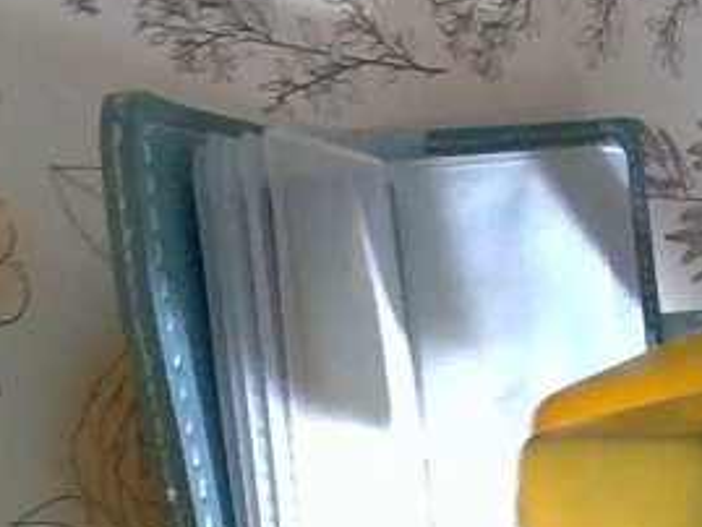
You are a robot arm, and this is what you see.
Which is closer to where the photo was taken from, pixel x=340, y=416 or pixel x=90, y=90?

Pixel x=340, y=416.

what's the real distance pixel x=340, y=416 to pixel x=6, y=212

Approx. 5.0 cm.

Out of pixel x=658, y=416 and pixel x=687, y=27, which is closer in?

Pixel x=658, y=416.

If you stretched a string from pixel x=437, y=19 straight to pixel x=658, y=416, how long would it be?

Approx. 8.3 cm.

